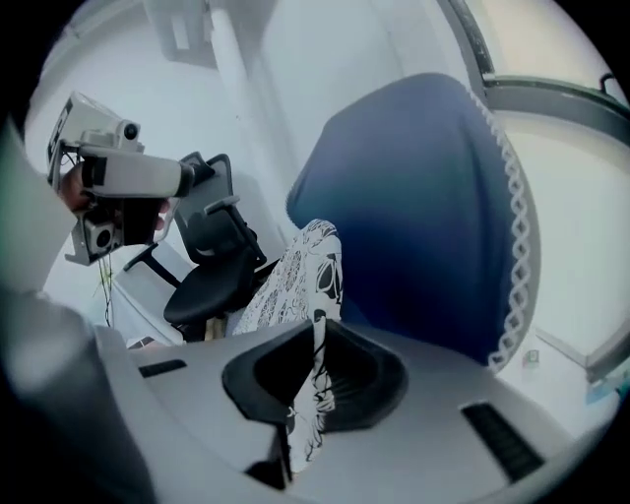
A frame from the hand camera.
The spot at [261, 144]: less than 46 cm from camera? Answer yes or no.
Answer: No.
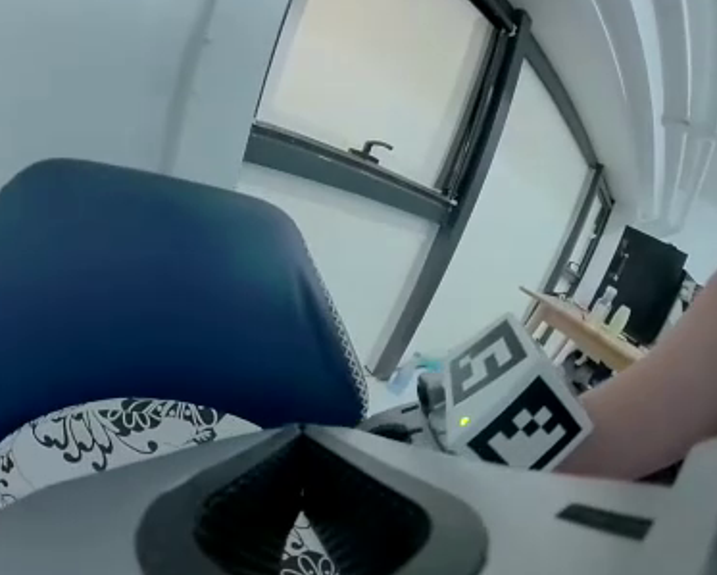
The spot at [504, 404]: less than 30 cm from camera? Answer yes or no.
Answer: Yes.
